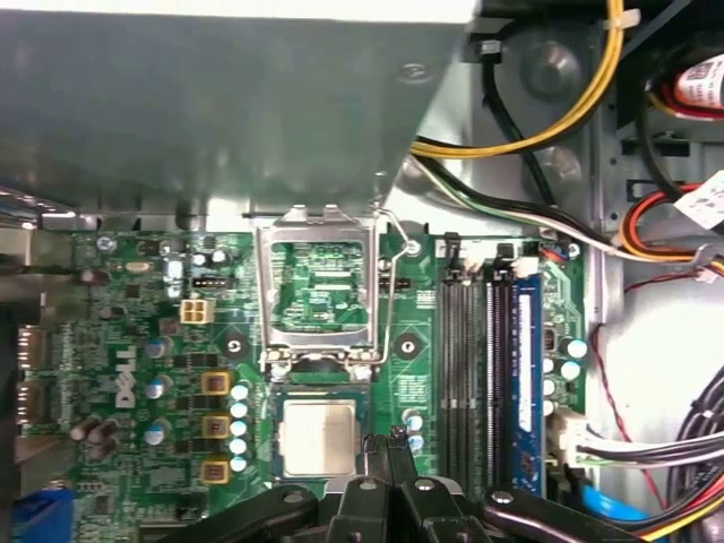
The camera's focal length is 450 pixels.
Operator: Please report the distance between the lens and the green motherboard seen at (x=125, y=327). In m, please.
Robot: Around 0.193 metres.
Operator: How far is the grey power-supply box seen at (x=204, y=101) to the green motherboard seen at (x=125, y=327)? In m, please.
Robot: Around 0.143 metres.
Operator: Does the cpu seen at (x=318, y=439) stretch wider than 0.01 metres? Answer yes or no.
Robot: Yes.
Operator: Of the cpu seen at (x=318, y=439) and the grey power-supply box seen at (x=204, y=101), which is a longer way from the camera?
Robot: The cpu.
